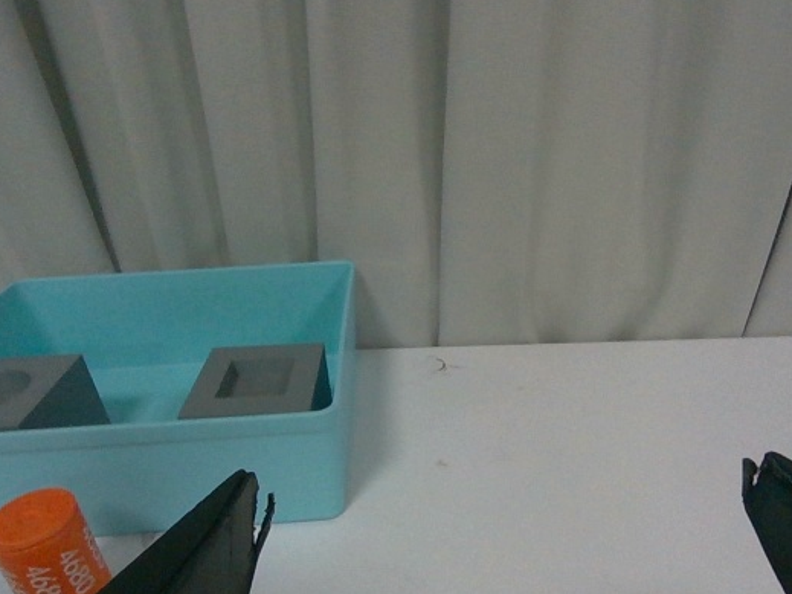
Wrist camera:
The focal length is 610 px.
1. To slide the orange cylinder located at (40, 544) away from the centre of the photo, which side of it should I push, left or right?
right
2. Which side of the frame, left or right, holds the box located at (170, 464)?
left
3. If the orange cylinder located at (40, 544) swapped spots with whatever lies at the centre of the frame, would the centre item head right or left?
left
